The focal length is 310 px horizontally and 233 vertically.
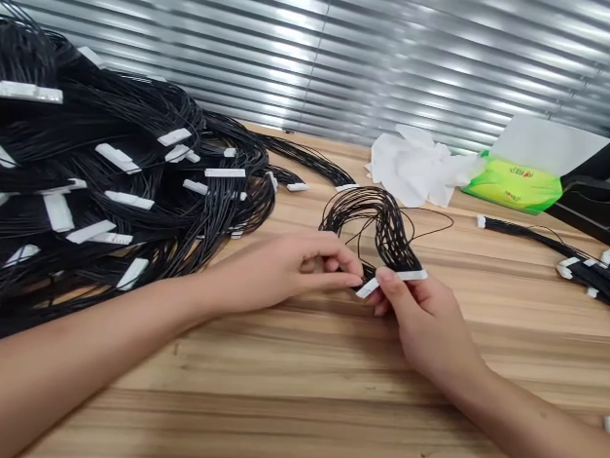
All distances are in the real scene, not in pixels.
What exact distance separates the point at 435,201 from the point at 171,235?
12.92 inches

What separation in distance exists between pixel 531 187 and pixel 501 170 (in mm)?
56

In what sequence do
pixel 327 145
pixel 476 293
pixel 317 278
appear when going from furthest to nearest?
pixel 327 145
pixel 476 293
pixel 317 278

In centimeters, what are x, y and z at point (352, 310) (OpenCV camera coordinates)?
(4.2, 9.3, 26.6)

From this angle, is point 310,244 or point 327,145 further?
point 327,145

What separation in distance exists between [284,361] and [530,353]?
0.731 feet

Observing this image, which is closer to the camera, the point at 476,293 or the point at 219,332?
the point at 219,332

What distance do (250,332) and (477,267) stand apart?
0.265 metres

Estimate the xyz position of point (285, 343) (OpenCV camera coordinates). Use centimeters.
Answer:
(-1.4, 11.4, 23.7)

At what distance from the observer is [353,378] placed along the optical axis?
0.224 meters

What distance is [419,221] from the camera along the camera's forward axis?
1.200ft

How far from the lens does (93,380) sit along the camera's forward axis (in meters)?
0.181

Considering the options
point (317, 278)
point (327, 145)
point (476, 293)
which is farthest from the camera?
point (327, 145)

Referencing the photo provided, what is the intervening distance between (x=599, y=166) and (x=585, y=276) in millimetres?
339

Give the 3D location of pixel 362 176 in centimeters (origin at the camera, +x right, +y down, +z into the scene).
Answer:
(8.4, -10.0, 42.9)

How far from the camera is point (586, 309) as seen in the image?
0.318 m

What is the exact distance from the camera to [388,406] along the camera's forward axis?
213 millimetres

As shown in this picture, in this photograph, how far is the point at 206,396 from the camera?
203mm

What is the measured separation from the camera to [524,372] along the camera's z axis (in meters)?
0.248

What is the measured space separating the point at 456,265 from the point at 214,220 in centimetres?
26.7

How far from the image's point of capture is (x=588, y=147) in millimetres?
379

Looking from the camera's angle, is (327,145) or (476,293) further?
(327,145)

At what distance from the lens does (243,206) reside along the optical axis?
1.024 ft
